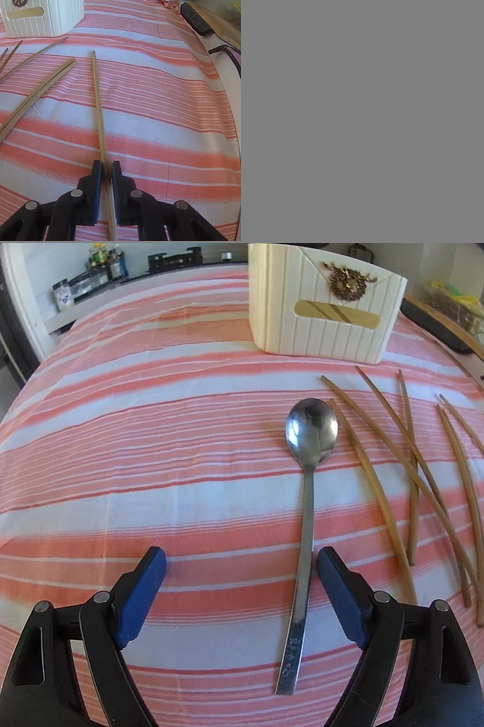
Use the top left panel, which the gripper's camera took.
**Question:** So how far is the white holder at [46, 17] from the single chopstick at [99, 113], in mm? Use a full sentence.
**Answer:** The white holder at [46, 17] and the single chopstick at [99, 113] are 203 millimeters apart.

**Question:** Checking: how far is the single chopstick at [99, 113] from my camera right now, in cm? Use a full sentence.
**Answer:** The depth of the single chopstick at [99, 113] is 15.0 centimeters.

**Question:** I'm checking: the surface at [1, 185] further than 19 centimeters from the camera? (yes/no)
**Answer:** No

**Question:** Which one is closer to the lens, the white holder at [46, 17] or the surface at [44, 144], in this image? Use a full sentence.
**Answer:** Between the surface at [44, 144] and the white holder at [46, 17], the nearer to the camera turns out to be the surface at [44, 144].

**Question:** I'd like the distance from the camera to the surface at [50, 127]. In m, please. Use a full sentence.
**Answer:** In this image, the depth of the surface at [50, 127] is roughly 0.135 meters.

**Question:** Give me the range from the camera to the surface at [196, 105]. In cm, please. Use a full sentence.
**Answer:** The surface at [196, 105] is at a depth of 17.6 centimeters.

